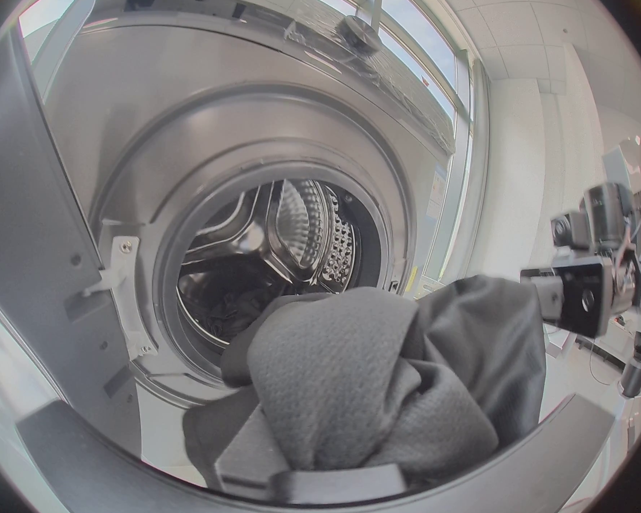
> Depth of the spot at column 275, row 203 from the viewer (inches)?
18.7
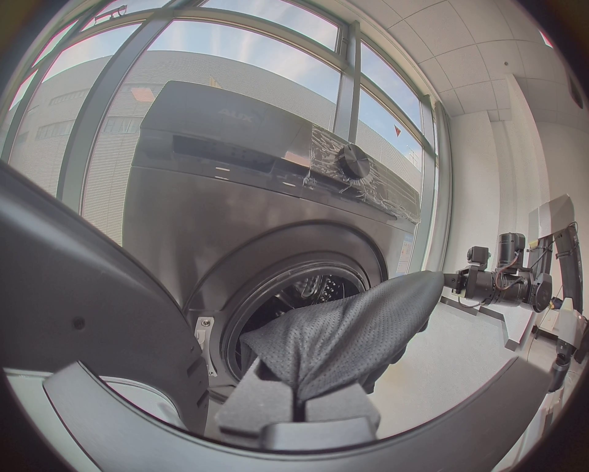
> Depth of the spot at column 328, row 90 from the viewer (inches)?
37.0
